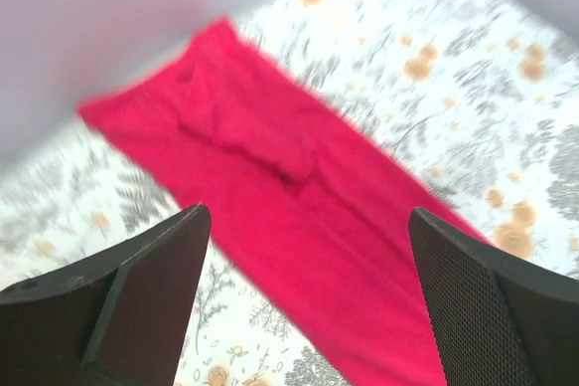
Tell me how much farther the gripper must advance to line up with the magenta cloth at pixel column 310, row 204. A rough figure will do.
17 centimeters along the approach axis.

